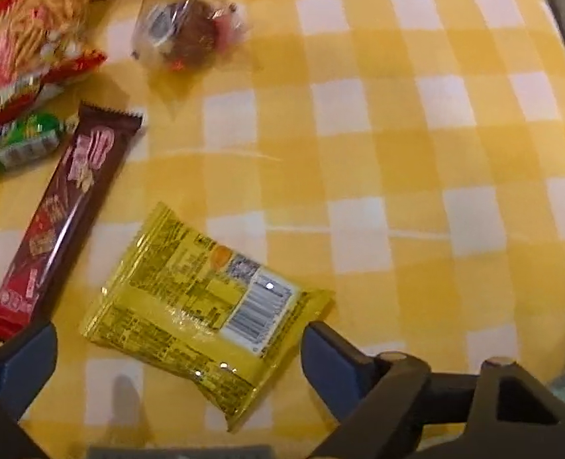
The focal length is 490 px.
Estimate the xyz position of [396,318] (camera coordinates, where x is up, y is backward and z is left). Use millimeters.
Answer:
(-38, -208, -50)

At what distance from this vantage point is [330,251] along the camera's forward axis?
21.8 cm

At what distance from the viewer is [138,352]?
19.6cm

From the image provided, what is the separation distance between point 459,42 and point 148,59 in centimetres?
16.8

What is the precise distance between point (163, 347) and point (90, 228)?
72 mm

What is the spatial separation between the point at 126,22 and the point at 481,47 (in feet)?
0.675

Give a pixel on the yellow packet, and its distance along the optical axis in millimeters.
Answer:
(208, 308), 198 millimeters

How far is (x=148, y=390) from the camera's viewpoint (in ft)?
0.657

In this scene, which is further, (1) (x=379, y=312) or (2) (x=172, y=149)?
(2) (x=172, y=149)

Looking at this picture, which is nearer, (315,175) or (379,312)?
(379,312)

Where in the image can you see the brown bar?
[62, 229]

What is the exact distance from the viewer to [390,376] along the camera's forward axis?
9.1 centimetres

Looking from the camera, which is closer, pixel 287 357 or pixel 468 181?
pixel 287 357

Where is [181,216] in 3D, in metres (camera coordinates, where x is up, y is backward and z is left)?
(0.006, -0.225, 0.046)

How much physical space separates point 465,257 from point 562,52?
0.149 meters

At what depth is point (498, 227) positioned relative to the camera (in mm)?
219

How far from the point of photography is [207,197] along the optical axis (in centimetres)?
22.8

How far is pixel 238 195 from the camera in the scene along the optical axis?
22.8 centimetres

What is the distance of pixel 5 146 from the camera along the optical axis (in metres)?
0.219
